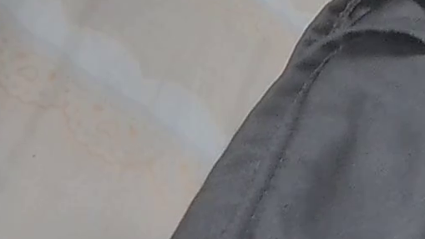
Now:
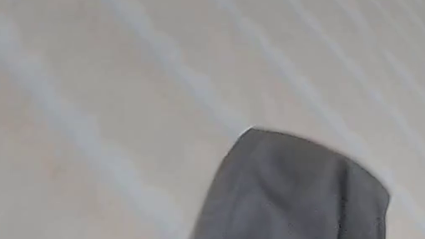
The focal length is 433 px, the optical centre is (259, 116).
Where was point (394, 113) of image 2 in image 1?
out of view
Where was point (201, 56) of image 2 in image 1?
out of view
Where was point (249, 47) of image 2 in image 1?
out of view
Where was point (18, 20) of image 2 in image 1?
out of view
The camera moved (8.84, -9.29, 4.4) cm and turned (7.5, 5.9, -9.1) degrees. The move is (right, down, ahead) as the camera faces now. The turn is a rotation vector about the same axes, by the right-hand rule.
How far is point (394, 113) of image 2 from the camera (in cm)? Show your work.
In image 1: out of view, so can't triangulate
Estimated depth ≈ 37.9 cm
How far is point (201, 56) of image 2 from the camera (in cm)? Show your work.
In image 1: out of view, so can't triangulate
Estimated depth ≈ 25.8 cm
